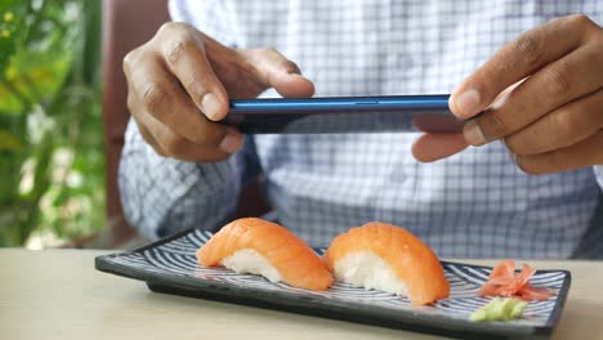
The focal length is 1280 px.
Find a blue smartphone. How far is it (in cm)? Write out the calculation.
Pixel: (343, 115)
Edges: (227, 115), (459, 120)
Span in the image = √((459 - 227)² + (120 - 115)²) = 232 px
Real span ≈ 13.8 cm
Distance = focal length × real span / span in the image = 1280 × 13.8 / 232 = 76.1 cm
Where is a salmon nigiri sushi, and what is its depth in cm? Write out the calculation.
Pixel: (266, 254)
Edges: (211, 238), (330, 273)
Span in the image = √((330 - 211)² + (273 - 238)²) = 124 px
Real span ≈ 7.0 cm
Distance = focal length × real span / span in the image = 1280 × 7.0 / 124 = 72.3 cm
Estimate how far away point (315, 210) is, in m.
1.061
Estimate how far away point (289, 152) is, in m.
1.086
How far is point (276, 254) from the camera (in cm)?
71.9
